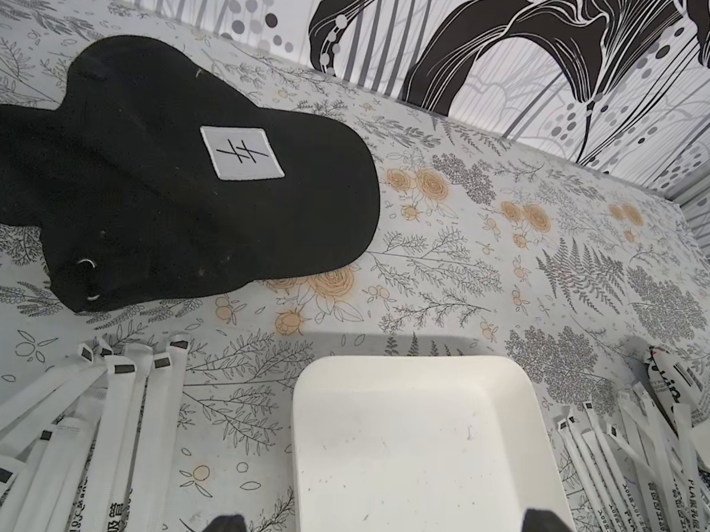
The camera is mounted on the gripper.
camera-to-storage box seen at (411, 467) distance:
26.3 centimetres.
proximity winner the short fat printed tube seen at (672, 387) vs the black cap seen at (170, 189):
The black cap.
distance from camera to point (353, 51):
47.2 centimetres.
